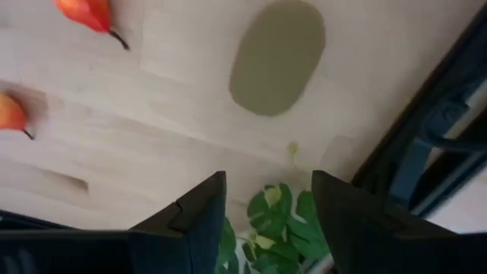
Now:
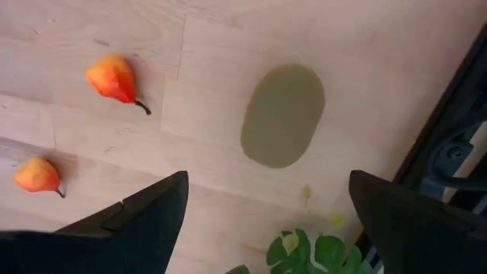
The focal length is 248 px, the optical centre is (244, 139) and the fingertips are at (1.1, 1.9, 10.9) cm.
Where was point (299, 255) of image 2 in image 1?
[280, 208]
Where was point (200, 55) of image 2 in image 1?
out of view
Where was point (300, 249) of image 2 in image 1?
[282, 202]
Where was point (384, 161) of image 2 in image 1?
[377, 118]
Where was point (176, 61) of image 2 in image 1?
out of view
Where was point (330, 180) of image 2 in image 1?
[319, 135]
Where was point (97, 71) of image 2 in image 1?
out of view
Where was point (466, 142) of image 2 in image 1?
[463, 102]
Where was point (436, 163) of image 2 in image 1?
[429, 122]
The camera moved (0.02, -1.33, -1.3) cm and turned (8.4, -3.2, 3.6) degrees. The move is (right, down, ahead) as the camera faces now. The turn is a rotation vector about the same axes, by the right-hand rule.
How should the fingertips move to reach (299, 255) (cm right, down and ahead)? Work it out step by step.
In image 1: (280, 208)
Lens distortion: small
Without the rotation = (280, 208) rotated by (-8.4, 3.2, -3.6) degrees = (302, 247)
Disparity in y = 247 − 255 = -8 px, too small to triangulate
Depth ≈ 21.3 cm
Right of the camera = (x − centre x) × depth ÷ focal length = (299 − 244) × 21.3 ÷ 248 = 4.7 cm
Down from the camera = (y − centre y) × depth ÷ focal length = (255 − 139) × 21.3 ÷ 248 = 10.0 cm
From the fingertips = (right, down, depth) − fingertips = (4.7, 10.0, 21.3) − (1.1, 1.9, 10.9) = (3.6, 8.1, 10.4) cm
Between the fingers? no
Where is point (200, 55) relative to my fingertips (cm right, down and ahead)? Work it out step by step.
In image 1: out of view, so can't triangulate
Depth ≈ 18.6 cm
Right of the camera = (x − centre x) × depth ÷ focal length = (200 − 244) × 18.6 ÷ 248 = -3.3 cm
Down from the camera = (y − centre y) × depth ÷ focal length = (55 − 139) × 18.6 ÷ 248 = -6.3 cm
From the fingertips = (right, down, depth) − fingertips = (-3.3, -6.3, 18.6) − (1.1, 1.9, 10.9) = (-4.4, -8.2, 7.7) cm
Between the fingers? no
